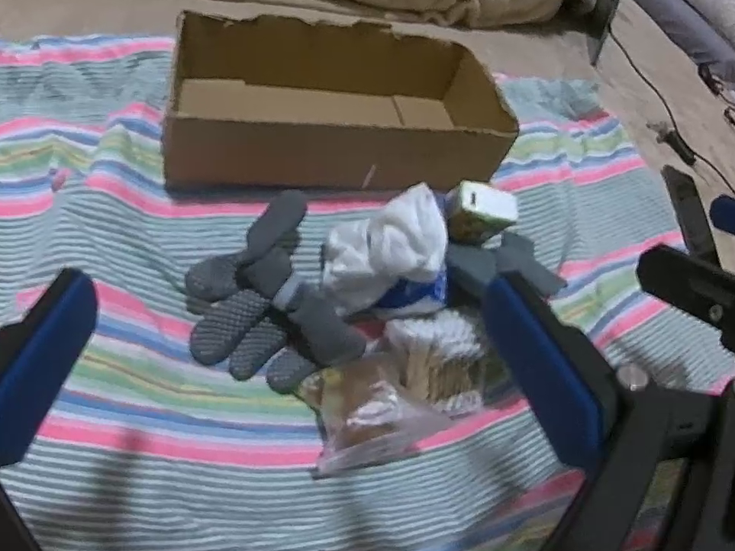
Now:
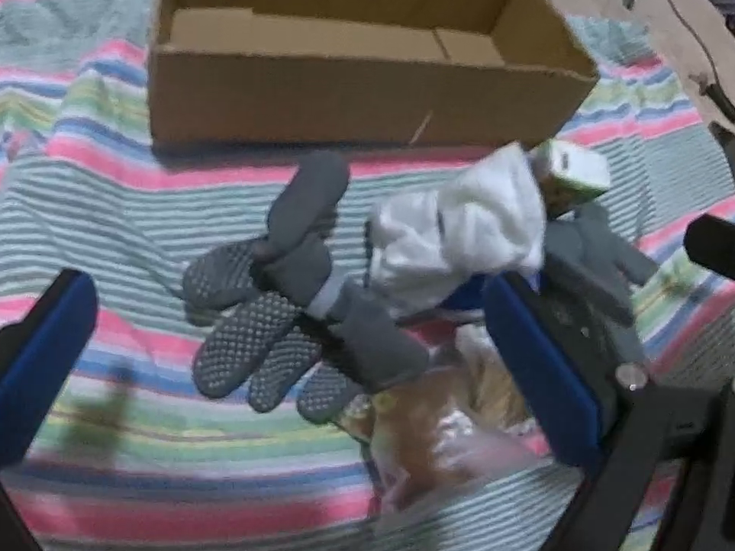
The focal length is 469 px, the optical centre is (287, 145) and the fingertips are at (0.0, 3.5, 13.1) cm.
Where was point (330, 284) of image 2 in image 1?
[288, 283]
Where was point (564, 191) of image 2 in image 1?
[475, 222]
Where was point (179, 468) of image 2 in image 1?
[178, 411]
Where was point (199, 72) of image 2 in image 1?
[201, 132]
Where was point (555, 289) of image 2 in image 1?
[468, 296]
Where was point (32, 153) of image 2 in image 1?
[76, 183]
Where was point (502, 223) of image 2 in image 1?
[409, 239]
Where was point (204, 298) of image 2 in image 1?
[200, 291]
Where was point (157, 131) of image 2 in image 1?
[169, 174]
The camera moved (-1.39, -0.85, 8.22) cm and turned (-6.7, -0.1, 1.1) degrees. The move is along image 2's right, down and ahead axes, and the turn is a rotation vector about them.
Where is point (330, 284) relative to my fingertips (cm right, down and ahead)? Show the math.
Same point in image 1: (288, 283)
Lens distortion: small
Without the rotation = (288, 283) rotated by (6.7, 0.1, -1.1) degrees = (291, 225)
Disparity in y = 225 − 284 = -59 px
Pixels from centre = 225 − 145 = 80 px
Depth = (focal length × move down − pixels from centre × move ahead) ÷ disparity = (469 × (-0.85) − 80 × 8.22) ÷ (-59) = (-398.65 − 657.6) ÷ (-59) = -1056.25 ÷ (-59) = 17.9 cm
Right of the camera ≈ 1.7 cm
Down from the camera ≈ 5.5 cm
From the fingertips = (right, down, depth) − fingertips = (1.7, 5.5, 17.9) − (0.0, 3.5, 13.1) = (1.7, 2.0, 4.8) cm
Between the fingers? no
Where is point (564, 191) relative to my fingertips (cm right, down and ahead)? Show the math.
Same point in image 1: (475, 222)
Lens distortion: too large to triangulate
Depth by eye ≈ 19.7 cm
Right of the camera ≈ 13.4 cm
Down from the camera ≈ 2.3 cm
From the fingertips = (right, down, depth) − fingertips = (13.4, 2.3, 19.7) − (0.0, 3.5, 13.1) = (13.4, -1.2, 6.6) cm
Between the fingers? no
